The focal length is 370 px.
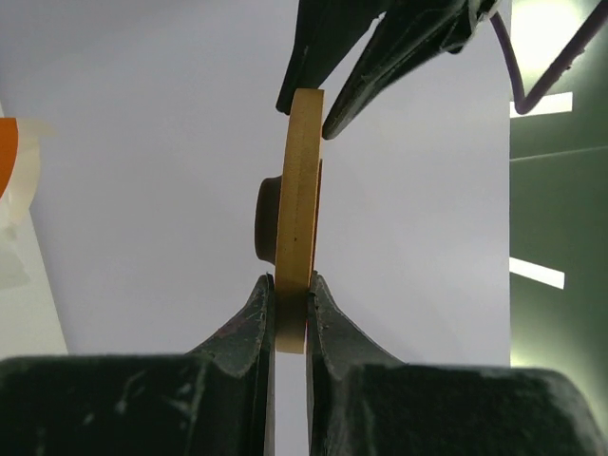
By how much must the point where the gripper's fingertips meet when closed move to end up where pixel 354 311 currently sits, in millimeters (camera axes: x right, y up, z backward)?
(101, -132, -562)

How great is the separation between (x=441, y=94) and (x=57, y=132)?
646 millimetres

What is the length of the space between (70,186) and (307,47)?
0.577 metres

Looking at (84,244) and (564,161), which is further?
(564,161)

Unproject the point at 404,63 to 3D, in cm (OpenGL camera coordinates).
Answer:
(4.9, 8.1, -17.9)

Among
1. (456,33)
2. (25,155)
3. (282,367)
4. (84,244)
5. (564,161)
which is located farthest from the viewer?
(564,161)

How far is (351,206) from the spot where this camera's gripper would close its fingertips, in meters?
0.529

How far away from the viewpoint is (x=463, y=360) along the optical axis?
2.615 feet

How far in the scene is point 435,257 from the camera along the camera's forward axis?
0.729 metres

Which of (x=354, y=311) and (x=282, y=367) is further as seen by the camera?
(x=354, y=311)

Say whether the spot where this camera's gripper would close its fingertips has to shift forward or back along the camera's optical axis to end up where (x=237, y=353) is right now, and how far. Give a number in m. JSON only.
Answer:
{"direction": "back", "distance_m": 0.075}

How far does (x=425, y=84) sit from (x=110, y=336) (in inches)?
28.10

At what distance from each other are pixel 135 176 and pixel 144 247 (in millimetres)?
122

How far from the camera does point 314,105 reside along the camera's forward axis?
0.426ft

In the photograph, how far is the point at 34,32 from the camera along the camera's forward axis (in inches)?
21.55

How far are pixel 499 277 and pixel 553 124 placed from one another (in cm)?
79.6

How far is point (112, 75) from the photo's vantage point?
58.2 centimetres

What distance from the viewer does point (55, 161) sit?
22.98 inches

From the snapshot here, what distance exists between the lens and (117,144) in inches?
23.67

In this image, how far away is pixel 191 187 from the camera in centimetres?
64.2

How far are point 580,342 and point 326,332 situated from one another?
181.3 cm

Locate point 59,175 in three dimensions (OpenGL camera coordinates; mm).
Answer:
(-391, 89, -588)

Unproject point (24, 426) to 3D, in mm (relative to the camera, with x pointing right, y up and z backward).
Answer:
(-23, -16, -30)

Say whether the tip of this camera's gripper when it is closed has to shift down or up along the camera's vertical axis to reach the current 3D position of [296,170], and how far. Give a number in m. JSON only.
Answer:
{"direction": "up", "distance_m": 0.040}

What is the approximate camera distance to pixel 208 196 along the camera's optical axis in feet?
2.140

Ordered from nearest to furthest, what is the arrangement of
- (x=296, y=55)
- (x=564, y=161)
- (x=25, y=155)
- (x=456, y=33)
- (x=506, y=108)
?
(x=296, y=55) → (x=456, y=33) → (x=25, y=155) → (x=506, y=108) → (x=564, y=161)

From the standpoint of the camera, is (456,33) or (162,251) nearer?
(456,33)
